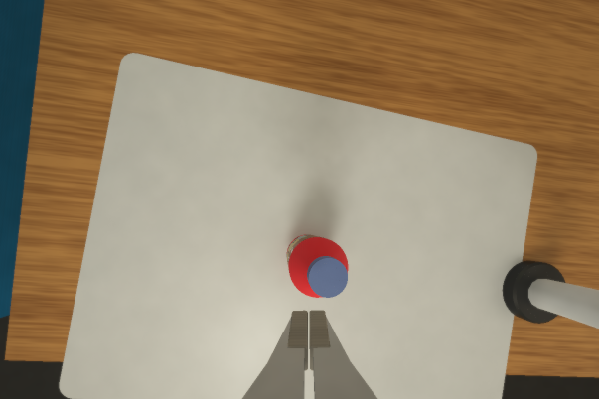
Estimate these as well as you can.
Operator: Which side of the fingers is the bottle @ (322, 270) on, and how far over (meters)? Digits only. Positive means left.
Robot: -0.011
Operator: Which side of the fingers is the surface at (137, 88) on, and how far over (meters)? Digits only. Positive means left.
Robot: 0.218
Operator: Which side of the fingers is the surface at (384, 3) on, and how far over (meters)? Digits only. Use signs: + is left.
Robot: -0.111
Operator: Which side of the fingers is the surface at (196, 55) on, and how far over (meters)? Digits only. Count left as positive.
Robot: 0.147
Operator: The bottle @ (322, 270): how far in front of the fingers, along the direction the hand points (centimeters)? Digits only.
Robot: 5.4
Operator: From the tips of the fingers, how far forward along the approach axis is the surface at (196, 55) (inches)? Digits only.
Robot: 9.1
